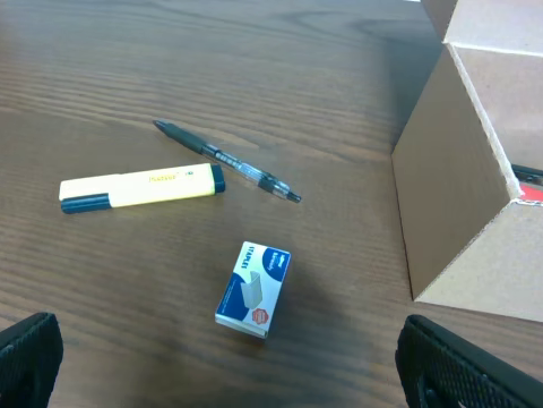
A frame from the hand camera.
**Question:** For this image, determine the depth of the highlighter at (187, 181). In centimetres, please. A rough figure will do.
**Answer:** 27

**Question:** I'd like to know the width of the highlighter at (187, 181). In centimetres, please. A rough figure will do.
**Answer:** 2

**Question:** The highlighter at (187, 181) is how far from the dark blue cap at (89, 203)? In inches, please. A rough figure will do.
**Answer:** 3

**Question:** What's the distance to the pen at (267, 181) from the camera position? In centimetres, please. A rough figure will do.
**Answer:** 28

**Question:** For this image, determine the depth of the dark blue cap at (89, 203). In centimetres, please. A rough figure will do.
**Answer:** 26

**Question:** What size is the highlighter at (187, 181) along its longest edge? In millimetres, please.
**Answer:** 116

